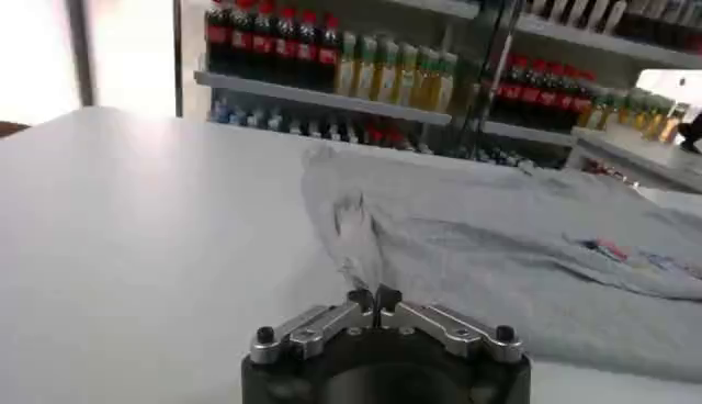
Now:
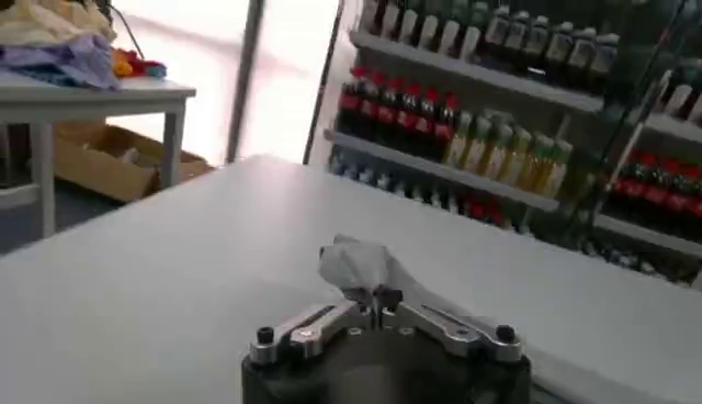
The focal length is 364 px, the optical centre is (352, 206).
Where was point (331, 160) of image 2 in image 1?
[213, 107]
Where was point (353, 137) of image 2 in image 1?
[230, 76]
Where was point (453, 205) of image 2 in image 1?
[353, 136]
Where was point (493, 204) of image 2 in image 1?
[391, 128]
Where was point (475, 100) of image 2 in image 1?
[355, 18]
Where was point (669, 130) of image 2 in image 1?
[536, 30]
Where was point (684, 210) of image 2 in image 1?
[553, 105]
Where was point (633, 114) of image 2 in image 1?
[505, 17]
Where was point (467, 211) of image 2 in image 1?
[367, 139]
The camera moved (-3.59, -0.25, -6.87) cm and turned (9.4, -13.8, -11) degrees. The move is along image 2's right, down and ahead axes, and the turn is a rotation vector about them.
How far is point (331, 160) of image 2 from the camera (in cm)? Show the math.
In image 1: (213, 107)
Lens distortion: small
Without the rotation = (213, 107) rotated by (-9.4, 13.8, 11) degrees = (323, 158)
Shift in x = 323 - 331 = -8 px, too small to triangulate
Depth ≈ 163.5 cm
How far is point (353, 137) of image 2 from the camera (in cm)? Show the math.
In image 1: (230, 76)
Lens distortion: small
Without the rotation = (230, 76) rotated by (-9.4, 13.8, 11) degrees = (344, 133)
Shift in x = 344 - 353 = -9 px, too small to triangulate
Depth ≈ 133.0 cm
